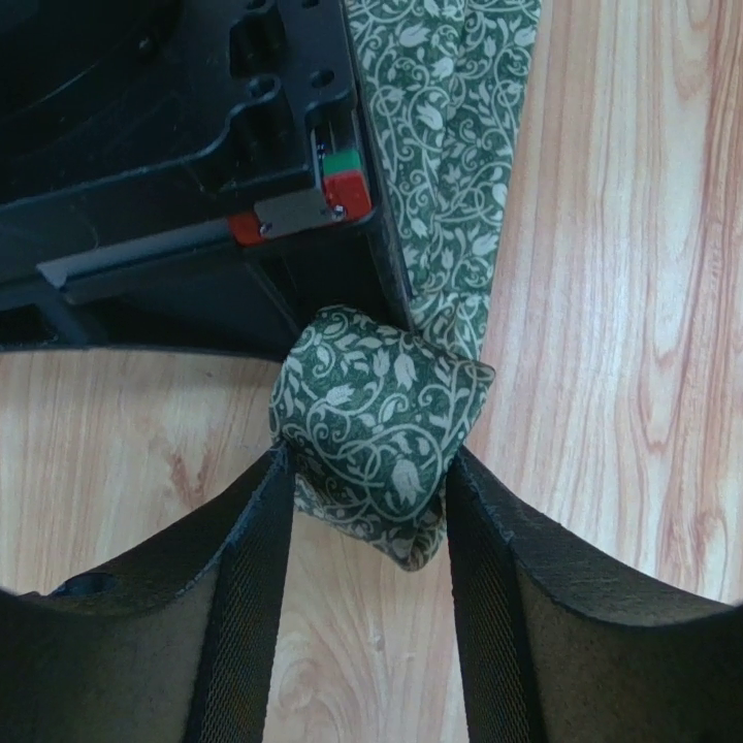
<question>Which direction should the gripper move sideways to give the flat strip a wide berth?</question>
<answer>left</answer>
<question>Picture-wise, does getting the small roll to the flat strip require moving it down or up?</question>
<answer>up</answer>
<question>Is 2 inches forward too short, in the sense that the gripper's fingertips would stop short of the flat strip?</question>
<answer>yes</answer>
